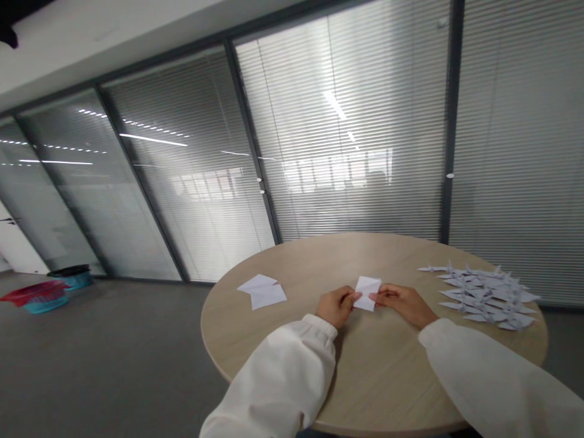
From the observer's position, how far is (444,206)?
39.13 inches

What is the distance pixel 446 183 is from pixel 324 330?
112.2 centimetres

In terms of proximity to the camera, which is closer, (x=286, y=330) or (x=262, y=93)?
(x=286, y=330)

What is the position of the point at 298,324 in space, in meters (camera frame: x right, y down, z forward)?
(0.012, 0.237, 0.329)

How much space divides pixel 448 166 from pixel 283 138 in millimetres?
950

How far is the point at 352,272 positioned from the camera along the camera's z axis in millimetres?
596

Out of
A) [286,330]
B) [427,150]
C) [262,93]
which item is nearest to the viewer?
[286,330]

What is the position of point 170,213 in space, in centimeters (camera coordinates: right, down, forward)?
(-104.4, -5.9, 186.1)

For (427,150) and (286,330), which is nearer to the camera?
(286,330)

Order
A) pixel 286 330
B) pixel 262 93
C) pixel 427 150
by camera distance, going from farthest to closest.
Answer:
1. pixel 262 93
2. pixel 427 150
3. pixel 286 330

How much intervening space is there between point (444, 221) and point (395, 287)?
0.978 meters

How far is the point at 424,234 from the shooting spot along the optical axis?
119.4 centimetres

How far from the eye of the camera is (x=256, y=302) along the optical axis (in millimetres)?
520

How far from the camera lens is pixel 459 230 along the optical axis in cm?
102.5

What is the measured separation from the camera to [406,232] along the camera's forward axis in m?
1.238

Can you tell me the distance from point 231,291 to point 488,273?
2.326ft

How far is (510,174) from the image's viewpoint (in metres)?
0.863

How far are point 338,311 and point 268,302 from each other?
9.24 inches

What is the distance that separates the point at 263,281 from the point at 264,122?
4.004ft

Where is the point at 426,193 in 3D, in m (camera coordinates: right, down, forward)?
(0.771, -0.197, 1.023)

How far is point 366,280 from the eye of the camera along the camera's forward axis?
0.373 m

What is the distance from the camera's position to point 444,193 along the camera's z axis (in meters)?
0.968
